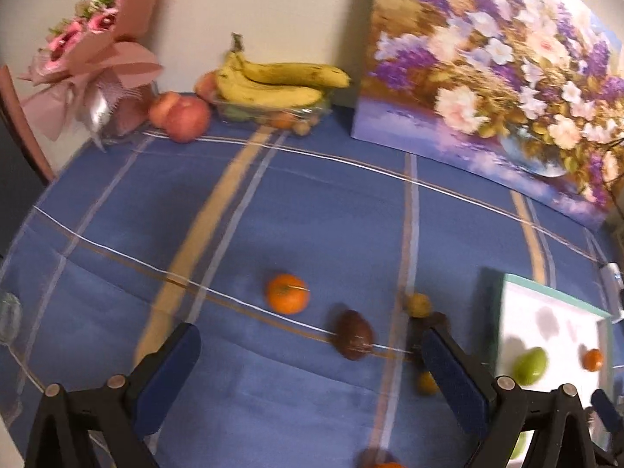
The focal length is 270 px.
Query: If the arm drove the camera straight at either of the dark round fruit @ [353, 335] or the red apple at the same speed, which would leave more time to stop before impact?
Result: the red apple
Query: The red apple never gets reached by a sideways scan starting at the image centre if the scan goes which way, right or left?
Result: right
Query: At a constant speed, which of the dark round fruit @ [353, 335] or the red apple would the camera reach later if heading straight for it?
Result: the red apple
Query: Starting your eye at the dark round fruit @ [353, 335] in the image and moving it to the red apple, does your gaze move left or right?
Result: left
